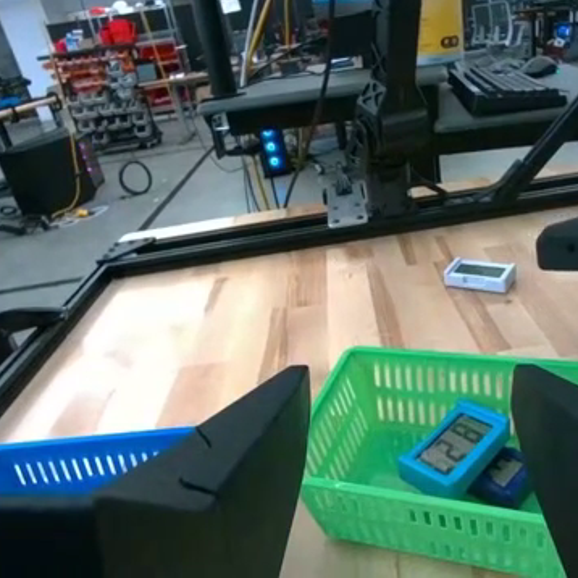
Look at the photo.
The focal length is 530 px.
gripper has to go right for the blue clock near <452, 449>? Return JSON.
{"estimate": true}
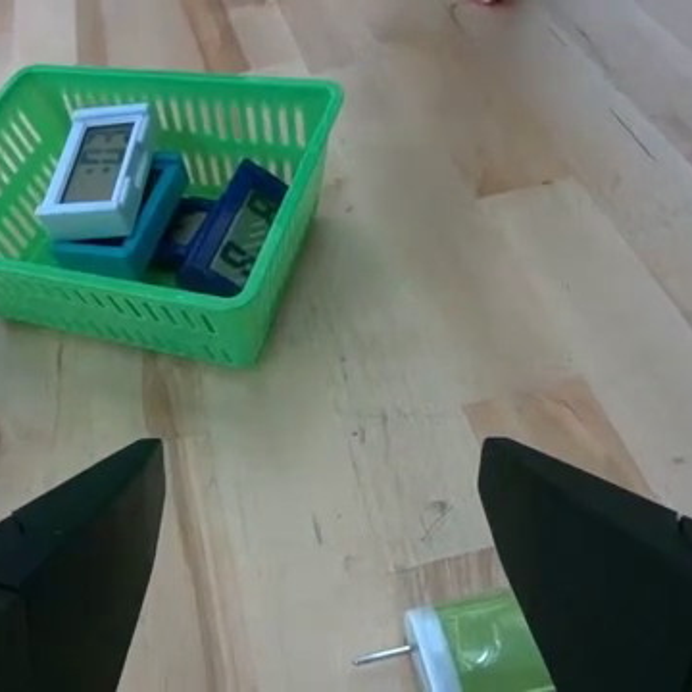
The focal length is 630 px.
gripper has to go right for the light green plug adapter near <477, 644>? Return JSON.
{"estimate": true}
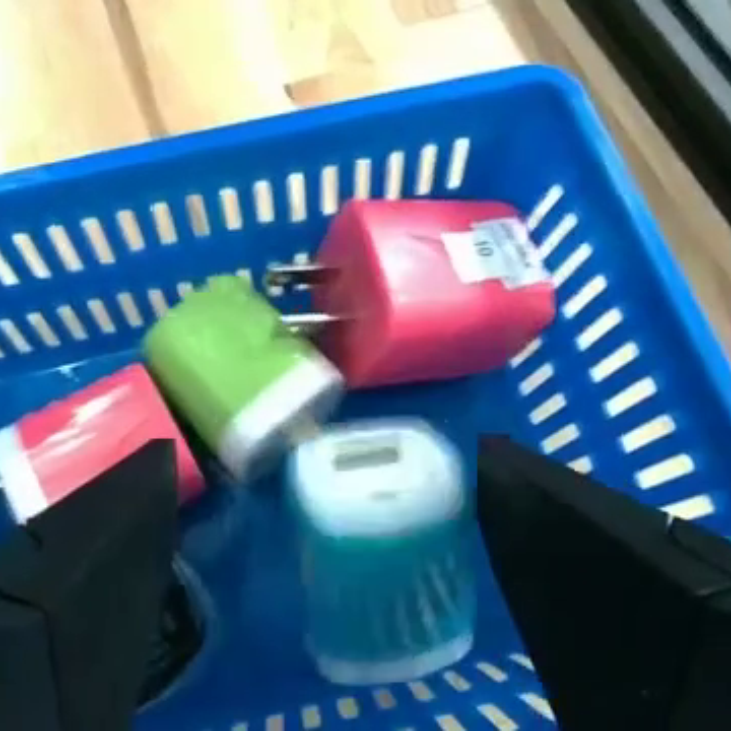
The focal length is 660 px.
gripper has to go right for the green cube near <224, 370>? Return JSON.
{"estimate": false}
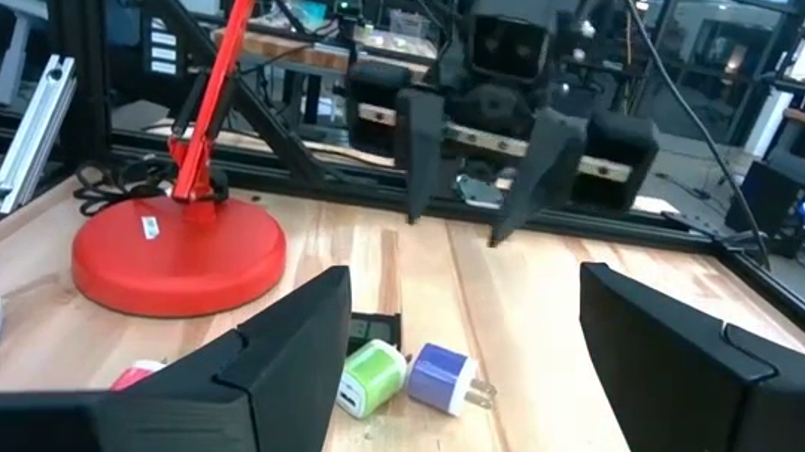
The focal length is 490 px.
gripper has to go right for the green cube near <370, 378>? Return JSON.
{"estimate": false}
